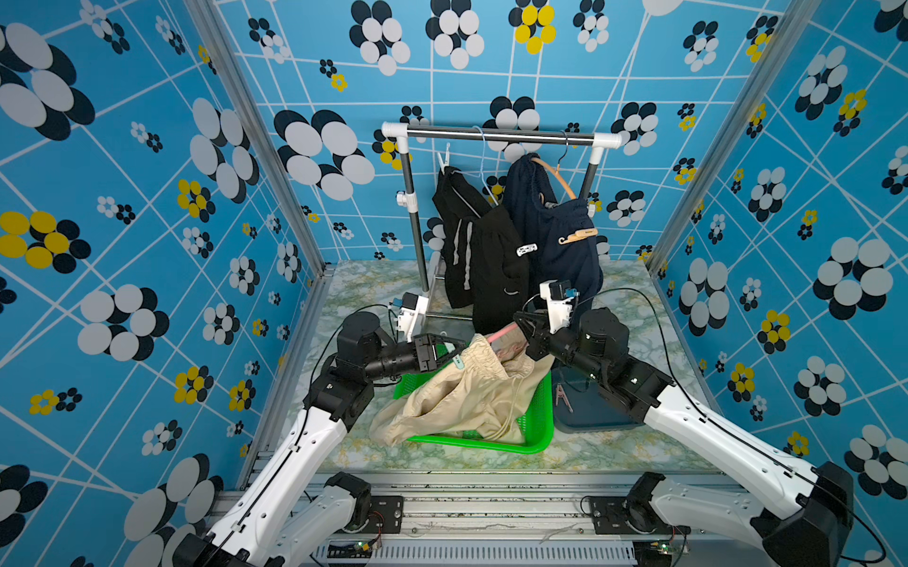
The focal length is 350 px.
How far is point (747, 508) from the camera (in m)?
0.490
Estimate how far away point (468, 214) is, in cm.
86.5
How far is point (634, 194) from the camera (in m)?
1.044
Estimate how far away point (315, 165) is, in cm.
97.7
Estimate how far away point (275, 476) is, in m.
0.439
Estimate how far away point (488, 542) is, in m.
0.728
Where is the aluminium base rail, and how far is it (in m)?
(451, 519), 0.758 m
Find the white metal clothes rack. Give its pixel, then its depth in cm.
(407, 198), 82.4 cm
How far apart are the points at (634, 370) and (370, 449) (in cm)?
63.2
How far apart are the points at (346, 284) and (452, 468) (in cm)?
68.7
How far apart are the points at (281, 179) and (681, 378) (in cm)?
123.7
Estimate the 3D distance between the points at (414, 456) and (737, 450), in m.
0.638
